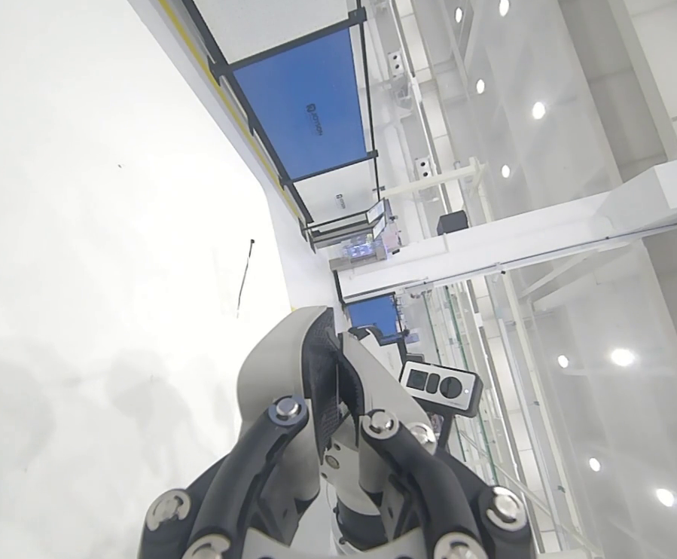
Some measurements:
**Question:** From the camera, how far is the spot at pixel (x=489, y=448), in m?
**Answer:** 4.30 metres from the camera.

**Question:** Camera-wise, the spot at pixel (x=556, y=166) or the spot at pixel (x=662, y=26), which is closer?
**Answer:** The spot at pixel (x=662, y=26) is in front.

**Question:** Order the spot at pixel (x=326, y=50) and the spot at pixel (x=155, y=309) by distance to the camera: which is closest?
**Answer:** The spot at pixel (x=155, y=309) is nearer.

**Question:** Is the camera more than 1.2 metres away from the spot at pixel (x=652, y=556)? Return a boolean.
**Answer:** true

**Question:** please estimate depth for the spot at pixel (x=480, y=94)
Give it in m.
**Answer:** Close to 4.47 metres.

